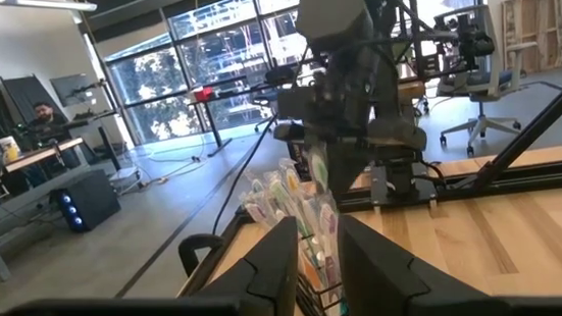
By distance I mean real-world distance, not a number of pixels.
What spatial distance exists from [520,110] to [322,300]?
12.159 feet

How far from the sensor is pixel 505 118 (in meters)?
3.020

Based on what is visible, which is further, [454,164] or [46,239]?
[46,239]

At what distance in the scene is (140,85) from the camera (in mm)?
5165

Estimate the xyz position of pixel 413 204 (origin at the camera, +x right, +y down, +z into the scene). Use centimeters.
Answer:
(26.5, 9.3, 64.8)

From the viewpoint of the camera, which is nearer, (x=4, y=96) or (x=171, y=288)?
(x=171, y=288)

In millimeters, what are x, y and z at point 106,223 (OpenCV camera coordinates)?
(-1792, 678, 3406)

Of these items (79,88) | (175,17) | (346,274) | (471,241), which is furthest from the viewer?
(175,17)

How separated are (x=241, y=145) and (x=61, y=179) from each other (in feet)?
7.291

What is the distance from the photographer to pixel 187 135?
5.191 metres

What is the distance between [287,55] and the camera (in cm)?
453.3

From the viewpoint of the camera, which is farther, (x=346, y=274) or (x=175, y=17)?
(x=175, y=17)

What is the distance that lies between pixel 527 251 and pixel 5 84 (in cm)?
426.6

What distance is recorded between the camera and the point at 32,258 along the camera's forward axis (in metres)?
3.037

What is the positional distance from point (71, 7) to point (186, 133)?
2.341m

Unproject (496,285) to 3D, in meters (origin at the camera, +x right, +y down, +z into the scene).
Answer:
(0.282, 0.168, 0.417)

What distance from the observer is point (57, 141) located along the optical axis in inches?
140.86

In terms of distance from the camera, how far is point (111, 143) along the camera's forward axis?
4745 mm

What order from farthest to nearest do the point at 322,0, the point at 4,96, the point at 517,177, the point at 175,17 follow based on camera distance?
1. the point at 175,17
2. the point at 4,96
3. the point at 517,177
4. the point at 322,0

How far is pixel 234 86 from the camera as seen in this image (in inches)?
188.04

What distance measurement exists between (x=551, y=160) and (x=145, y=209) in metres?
3.517

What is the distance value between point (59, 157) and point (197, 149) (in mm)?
1931

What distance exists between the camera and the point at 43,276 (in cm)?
264.7
